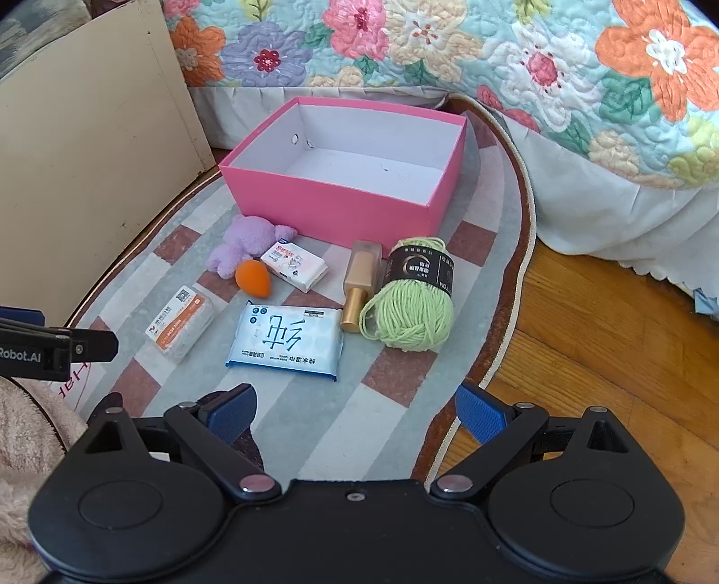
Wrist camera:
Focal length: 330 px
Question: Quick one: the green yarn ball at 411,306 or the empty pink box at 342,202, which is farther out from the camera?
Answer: The empty pink box

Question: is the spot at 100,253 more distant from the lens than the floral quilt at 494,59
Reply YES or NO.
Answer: YES

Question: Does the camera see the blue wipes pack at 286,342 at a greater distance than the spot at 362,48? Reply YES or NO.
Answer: NO

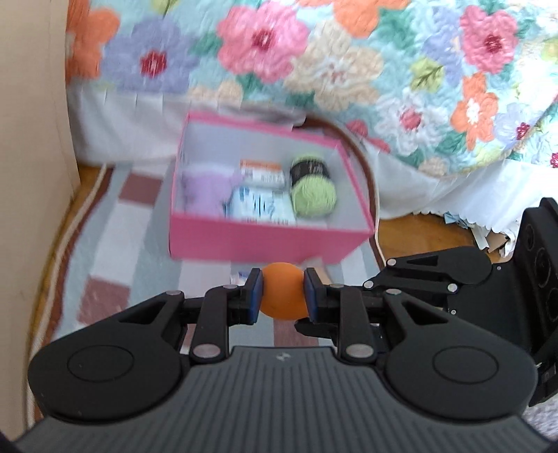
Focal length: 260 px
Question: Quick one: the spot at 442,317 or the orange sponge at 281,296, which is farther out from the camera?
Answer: The orange sponge at 281,296

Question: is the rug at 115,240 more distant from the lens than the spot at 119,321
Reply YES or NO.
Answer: YES

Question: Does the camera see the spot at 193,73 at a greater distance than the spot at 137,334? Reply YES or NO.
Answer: YES

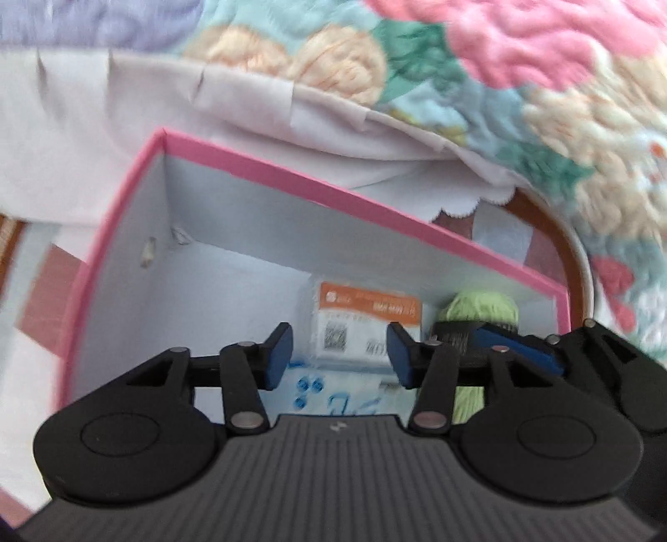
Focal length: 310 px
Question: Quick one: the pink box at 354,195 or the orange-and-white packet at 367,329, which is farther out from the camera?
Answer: The orange-and-white packet

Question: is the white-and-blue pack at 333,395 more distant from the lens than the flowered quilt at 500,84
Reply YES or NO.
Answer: YES

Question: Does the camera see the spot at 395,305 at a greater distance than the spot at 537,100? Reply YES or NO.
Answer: YES

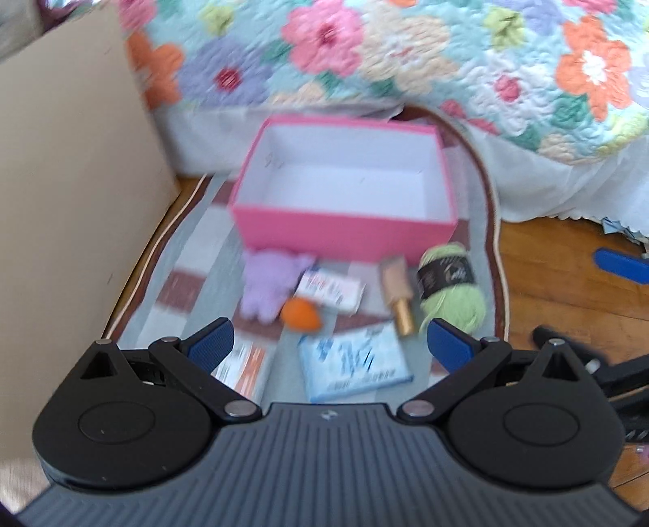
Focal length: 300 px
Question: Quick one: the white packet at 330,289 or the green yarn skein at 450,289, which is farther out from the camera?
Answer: The white packet

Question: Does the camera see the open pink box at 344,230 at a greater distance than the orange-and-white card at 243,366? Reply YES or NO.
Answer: YES

